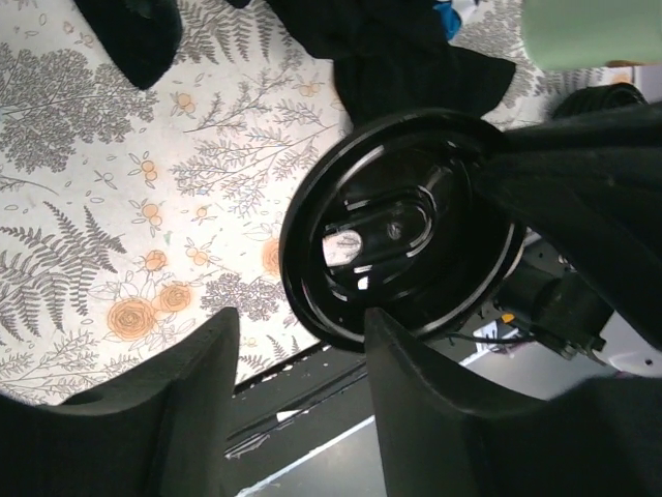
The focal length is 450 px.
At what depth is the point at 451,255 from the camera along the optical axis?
0.170 meters

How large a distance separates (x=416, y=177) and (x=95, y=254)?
30.6 centimetres

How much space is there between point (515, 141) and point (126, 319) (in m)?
0.352

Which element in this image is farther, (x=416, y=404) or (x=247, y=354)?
(x=247, y=354)

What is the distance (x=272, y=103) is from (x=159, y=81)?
94 millimetres

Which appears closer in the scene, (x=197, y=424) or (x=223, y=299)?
(x=197, y=424)

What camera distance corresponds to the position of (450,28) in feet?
1.322

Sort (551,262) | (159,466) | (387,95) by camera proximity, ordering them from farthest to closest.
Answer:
1. (551,262)
2. (387,95)
3. (159,466)

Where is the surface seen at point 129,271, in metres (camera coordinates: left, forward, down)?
(0.173, 0.373, 0.020)

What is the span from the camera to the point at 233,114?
0.374m

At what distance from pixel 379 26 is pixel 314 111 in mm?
88

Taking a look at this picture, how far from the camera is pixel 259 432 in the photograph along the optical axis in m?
0.473

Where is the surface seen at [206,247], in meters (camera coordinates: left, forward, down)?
(0.112, 0.396, 0.000)

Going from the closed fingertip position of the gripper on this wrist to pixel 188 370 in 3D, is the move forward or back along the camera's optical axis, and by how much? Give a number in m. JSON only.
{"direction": "back", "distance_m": 0.062}

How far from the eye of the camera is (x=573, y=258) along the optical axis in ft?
0.462

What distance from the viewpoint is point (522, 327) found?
58.7cm

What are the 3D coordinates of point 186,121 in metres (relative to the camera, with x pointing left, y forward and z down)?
(0.118, 0.360, -0.104)

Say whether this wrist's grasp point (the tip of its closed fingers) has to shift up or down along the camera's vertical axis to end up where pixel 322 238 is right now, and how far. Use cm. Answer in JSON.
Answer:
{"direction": "up", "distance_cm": 2.3}

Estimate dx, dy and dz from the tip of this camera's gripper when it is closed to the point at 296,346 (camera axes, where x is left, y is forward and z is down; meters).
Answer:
(0.028, 0.317, 0.082)

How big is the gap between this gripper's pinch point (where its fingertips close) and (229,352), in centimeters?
3.3

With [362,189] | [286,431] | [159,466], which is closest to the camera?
[159,466]

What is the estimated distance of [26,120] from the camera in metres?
0.313

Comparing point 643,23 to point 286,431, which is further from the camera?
point 286,431

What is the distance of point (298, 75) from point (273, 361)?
0.917 feet

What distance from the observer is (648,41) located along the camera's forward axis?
0.383 metres

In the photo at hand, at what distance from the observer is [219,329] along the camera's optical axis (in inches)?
4.59

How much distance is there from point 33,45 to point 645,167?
1.203 ft
